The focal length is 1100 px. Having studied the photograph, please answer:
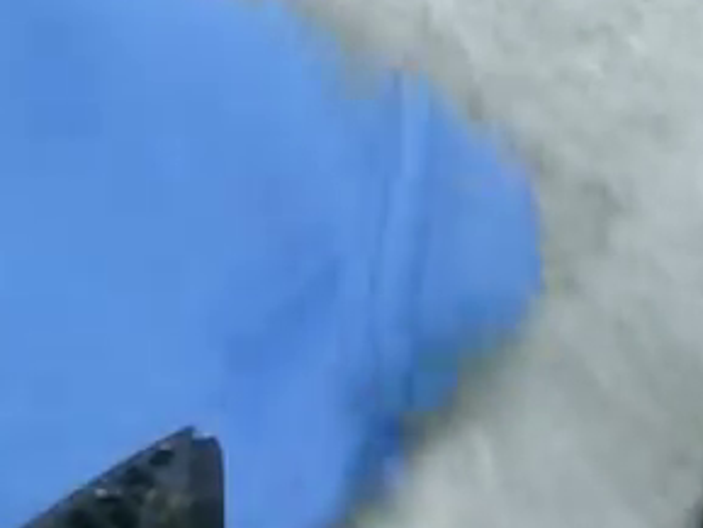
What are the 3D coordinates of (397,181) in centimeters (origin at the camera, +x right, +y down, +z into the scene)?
(0.8, -1.5, 19.6)

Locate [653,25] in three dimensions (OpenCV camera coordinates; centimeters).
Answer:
(5.2, -4.1, 19.9)

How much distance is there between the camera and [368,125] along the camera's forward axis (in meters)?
0.195

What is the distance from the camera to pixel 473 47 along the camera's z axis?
19.6cm

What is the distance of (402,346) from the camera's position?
0.651 feet

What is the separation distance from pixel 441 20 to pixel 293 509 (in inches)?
3.57

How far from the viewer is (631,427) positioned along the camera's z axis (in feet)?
0.669

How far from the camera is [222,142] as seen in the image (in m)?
0.193

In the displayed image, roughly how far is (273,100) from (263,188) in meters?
0.015

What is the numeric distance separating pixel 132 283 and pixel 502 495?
7.7cm

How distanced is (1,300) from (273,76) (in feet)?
0.203

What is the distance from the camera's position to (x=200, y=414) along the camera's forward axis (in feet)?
0.643

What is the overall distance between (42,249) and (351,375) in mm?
59

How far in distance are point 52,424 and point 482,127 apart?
0.093m

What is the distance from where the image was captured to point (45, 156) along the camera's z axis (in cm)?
19.0

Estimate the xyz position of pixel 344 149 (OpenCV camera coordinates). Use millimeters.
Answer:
(-1, -20, 195)

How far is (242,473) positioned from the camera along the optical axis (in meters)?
0.198

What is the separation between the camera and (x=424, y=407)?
0.200 m
